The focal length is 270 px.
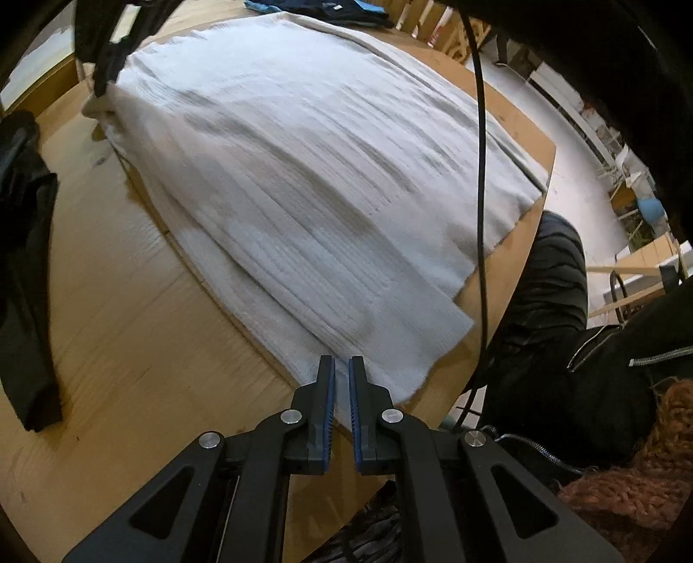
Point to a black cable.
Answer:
[481,173]

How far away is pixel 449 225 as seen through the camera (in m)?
0.182

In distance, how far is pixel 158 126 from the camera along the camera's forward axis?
0.150 meters

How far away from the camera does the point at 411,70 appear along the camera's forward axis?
263mm

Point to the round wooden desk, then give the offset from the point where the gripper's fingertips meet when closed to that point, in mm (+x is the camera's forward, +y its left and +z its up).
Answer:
(129, 346), offset (-20, 120, 5)

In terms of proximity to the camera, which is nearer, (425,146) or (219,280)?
(219,280)

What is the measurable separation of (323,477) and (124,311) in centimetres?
14.6

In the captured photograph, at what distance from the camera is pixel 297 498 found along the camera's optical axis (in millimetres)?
110

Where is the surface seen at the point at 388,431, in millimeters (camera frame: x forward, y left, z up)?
(72, -13, -41)

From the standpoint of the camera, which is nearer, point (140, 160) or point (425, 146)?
point (140, 160)

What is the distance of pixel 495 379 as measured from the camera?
300 millimetres

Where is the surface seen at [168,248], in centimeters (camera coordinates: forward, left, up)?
(13.2, 10.6, 2.7)

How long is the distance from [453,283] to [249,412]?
14.6cm

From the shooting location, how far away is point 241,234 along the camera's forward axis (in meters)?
0.142

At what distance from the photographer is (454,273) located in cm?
17.0

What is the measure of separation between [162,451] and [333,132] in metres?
0.246

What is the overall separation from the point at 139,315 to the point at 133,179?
10.8 centimetres

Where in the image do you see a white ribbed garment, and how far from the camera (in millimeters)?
[302,190], 160 millimeters

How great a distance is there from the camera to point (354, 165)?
17.7 centimetres

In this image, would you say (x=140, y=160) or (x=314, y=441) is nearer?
(x=314, y=441)
